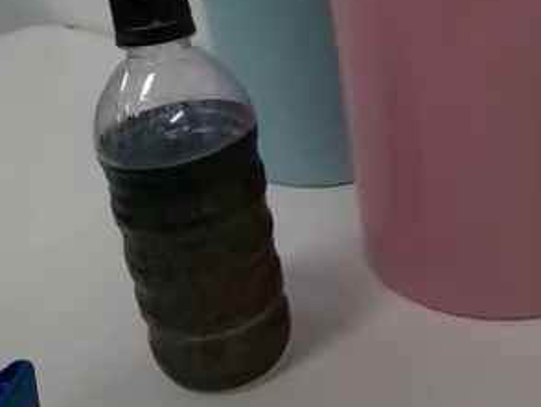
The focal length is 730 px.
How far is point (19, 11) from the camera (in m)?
1.080
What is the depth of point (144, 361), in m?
0.361
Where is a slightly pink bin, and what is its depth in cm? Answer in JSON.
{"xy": [497, 23], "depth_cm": 28.4}
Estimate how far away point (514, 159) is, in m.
0.313
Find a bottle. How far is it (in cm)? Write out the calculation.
Location: (181, 161)
Edge pixels: (111, 195), (263, 169)
Size in the image = √((263 - 111)² + (195 - 169)²) = 154 px
True size ≈ 6.4 cm
Distance = focal length · true size / size in the image = 730 · 6.4 / 154 = 30.3 cm
